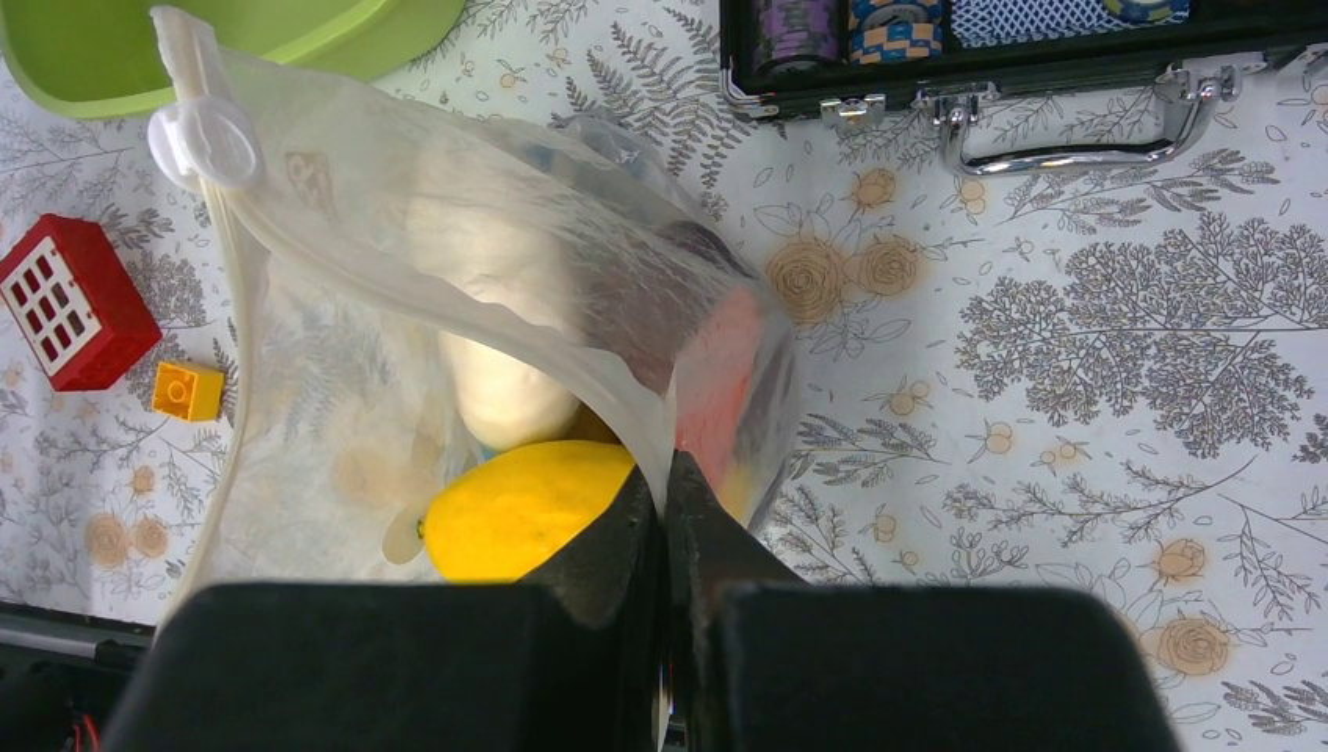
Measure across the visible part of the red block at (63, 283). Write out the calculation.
Actual size ≈ 10.6 cm
Edges: (31, 227), (117, 378)
Size in the image = √((117 − 31)² + (378 − 227)²) = 174 px
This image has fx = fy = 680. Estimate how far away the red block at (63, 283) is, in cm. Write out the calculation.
Depth = focal length × actual size / size in the image = 680 × 10.6 / 174 = 41.4 cm
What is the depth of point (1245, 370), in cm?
29.4
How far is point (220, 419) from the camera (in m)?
0.438
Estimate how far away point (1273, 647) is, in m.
0.295
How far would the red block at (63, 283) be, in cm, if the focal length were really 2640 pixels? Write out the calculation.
Depth = focal length × actual size / size in the image = 2640 × 10.6 / 174 = 160.8 cm
